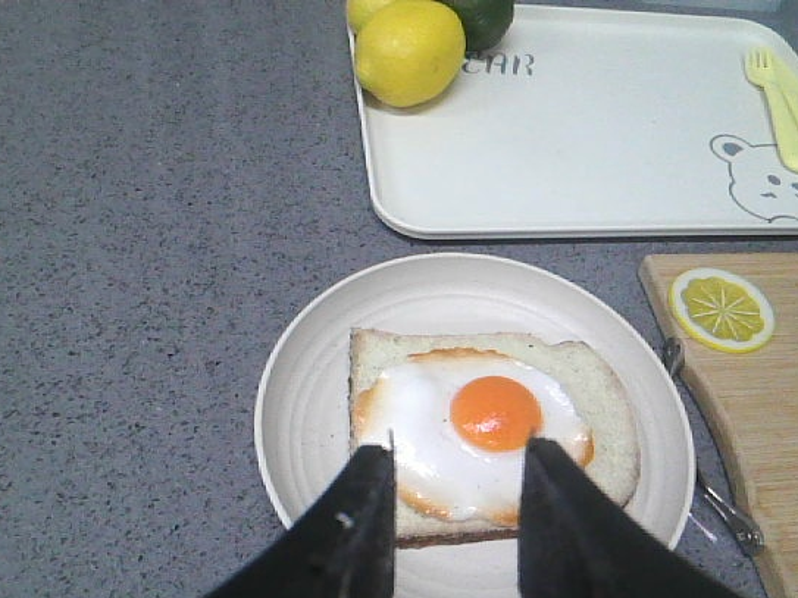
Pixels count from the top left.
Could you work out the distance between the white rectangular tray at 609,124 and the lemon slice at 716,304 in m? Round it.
0.19 m
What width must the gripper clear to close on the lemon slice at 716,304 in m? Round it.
0.06 m
